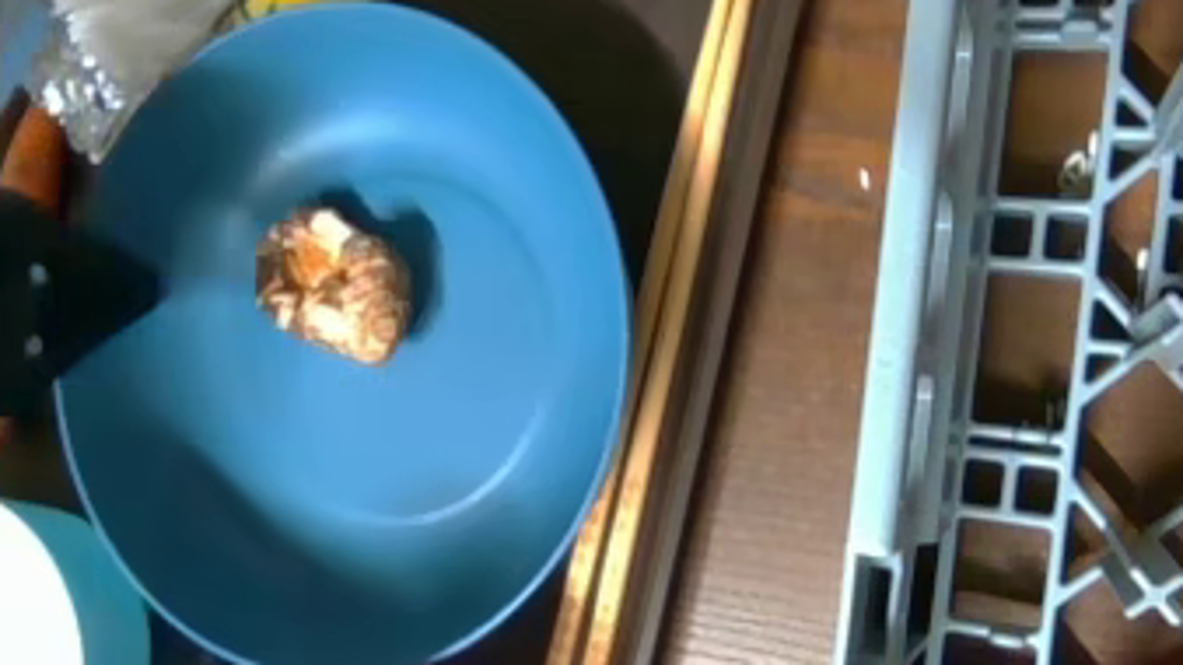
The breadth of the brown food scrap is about 3.8cm.
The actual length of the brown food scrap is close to 5.5cm.
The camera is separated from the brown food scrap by 36.4cm.
